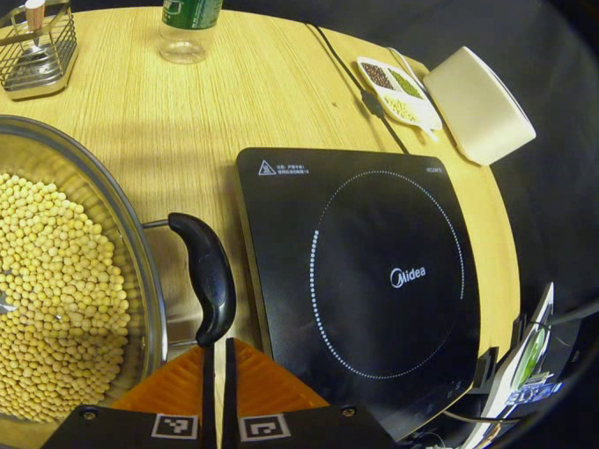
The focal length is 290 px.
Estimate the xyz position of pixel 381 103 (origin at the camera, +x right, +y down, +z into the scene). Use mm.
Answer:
(128, -184, 353)

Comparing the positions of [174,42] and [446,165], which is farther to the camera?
[446,165]

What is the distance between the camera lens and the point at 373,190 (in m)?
0.225

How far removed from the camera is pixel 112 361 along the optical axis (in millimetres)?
134

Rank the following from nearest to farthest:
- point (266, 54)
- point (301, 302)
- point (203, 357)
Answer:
point (203, 357) < point (301, 302) < point (266, 54)

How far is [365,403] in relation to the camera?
169 millimetres

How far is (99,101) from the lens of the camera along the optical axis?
0.194 m

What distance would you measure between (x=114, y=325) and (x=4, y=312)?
0.092 m

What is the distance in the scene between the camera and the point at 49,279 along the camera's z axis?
13.2cm

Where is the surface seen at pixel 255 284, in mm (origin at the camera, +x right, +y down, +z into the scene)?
(-25, 42, 168)

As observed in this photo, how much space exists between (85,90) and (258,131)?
189mm

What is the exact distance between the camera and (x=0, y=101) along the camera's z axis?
141mm

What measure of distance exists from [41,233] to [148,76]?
215 millimetres

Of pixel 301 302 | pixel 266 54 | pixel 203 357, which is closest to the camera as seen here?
pixel 203 357

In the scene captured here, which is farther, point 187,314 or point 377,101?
point 377,101

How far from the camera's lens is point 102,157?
18.3cm

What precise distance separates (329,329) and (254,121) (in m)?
0.219

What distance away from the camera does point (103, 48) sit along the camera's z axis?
214 mm

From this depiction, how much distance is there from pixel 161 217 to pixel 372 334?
0.185 m

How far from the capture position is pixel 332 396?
160 millimetres

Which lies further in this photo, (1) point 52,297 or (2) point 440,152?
(2) point 440,152

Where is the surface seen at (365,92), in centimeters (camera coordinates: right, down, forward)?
(9.7, -18.5, 32.3)

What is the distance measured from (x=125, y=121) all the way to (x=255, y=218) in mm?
163
